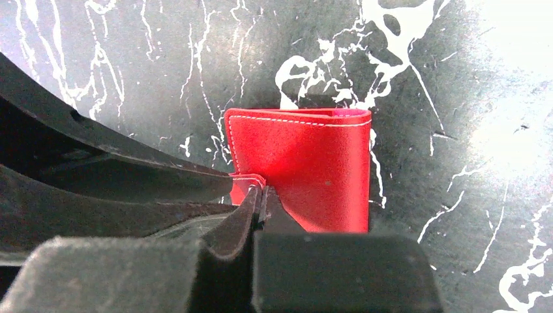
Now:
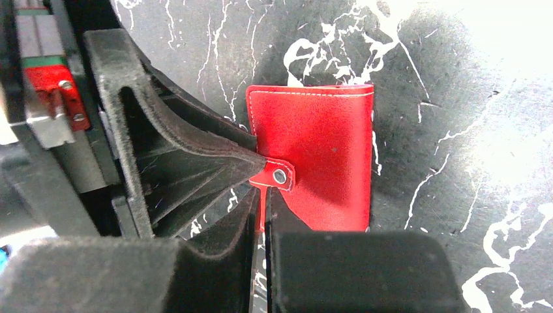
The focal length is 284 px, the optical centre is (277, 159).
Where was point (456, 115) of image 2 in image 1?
[474, 150]
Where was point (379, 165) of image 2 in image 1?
[383, 197]
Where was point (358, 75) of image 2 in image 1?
[361, 99]
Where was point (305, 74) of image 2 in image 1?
[300, 96]
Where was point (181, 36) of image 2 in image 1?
[160, 47]
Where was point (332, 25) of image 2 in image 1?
[331, 42]
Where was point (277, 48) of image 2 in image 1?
[268, 65]
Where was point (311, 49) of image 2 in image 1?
[306, 68]
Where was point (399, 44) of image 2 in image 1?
[410, 67]
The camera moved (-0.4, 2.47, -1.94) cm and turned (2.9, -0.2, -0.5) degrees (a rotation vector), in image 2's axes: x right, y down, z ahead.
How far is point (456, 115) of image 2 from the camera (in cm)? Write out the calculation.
In image 1: (474, 150)
Lens distortion: small
With the camera's turn undone = (474, 150) rotated by (-2.9, 0.2, 0.5) degrees = (475, 166)
Disparity in y = 166 - 115 = 51 px
Pixels from centre = 166 - 159 = 7 px
Depth = (focal length * move down - pixels from centre * move ahead) / disparity = (284 * 2.47 - 7 * (-1.94)) / 51 = (701.48 - (-13.58)) / 51 = 715.06 / 51 = 14.0 cm
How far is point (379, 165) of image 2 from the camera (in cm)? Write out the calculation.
In image 1: (383, 197)
Lens distortion: small
With the camera's turn undone = (383, 197) rotated by (-2.9, 0.2, 0.5) degrees = (385, 213)
Disparity in y = 213 - 165 = 48 px
Pixels from centre = 213 - 159 = 54 px
Depth = (focal length * move down - pixels from centre * move ahead) / disparity = (284 * 2.47 - 54 * (-1.94)) / 48 = (701.48 - (-104.76)) / 48 = 806.24 / 48 = 16.8 cm
